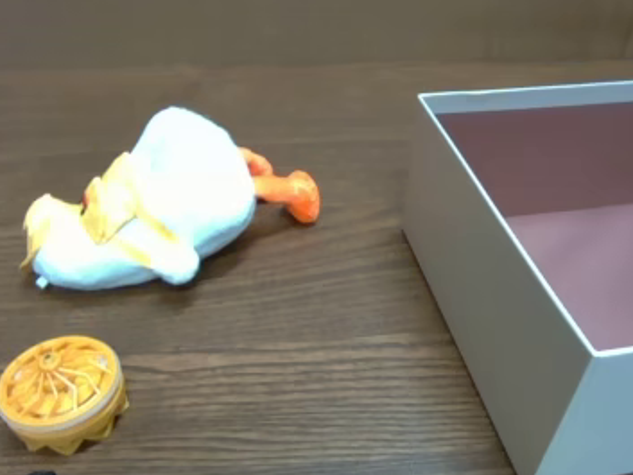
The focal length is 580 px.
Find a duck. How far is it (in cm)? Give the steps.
Position in the image: (165, 210)
Opposite edges: (132, 150), (193, 276)
Size in the image = √((193 - 132)² + (276 - 150)²) = 140 px
Physical size ≈ 7.5 cm
Distance = focal length × physical size / size in the image = 580 × 7.5 / 140 = 31.1 cm
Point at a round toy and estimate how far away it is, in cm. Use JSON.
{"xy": [61, 400], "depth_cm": 24.4}
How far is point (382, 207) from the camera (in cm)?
39.9
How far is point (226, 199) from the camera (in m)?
0.316
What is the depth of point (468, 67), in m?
0.579
